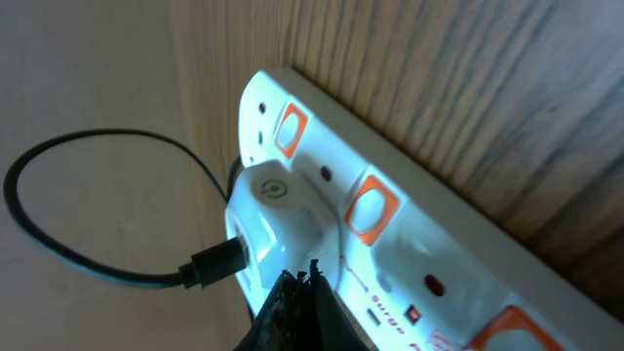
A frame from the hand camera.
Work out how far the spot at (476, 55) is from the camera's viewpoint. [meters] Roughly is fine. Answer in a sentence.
The camera is 0.09 m from the spot at (476, 55).
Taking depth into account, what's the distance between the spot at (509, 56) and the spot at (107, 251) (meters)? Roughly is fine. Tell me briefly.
0.62 m
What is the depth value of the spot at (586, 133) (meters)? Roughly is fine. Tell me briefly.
About 0.07 m.
